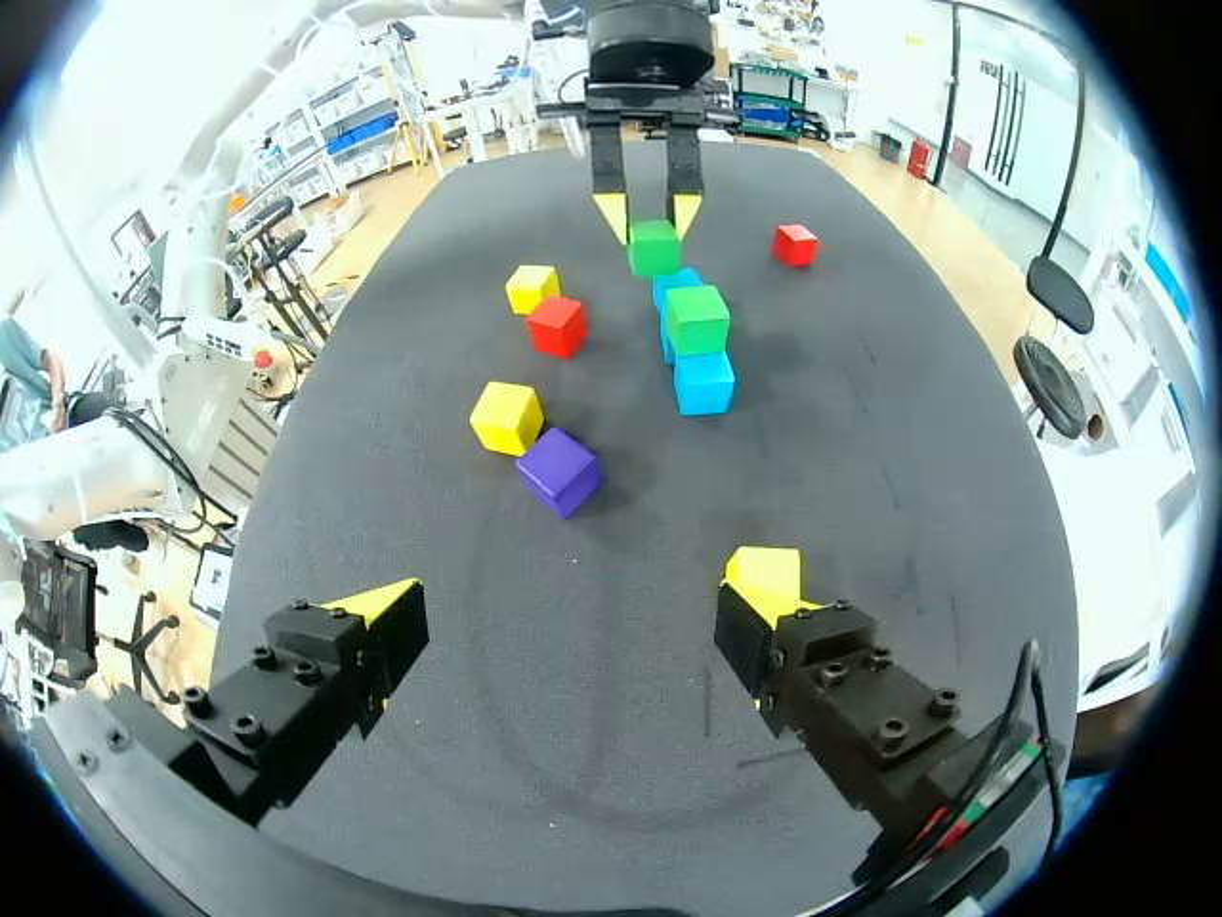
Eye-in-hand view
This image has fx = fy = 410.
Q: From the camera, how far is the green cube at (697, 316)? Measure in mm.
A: 204 mm
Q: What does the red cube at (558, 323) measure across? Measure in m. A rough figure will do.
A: 0.04 m
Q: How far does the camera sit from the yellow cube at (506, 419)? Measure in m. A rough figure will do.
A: 0.22 m
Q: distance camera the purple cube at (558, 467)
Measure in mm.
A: 198 mm
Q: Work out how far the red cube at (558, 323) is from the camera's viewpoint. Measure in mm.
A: 257 mm
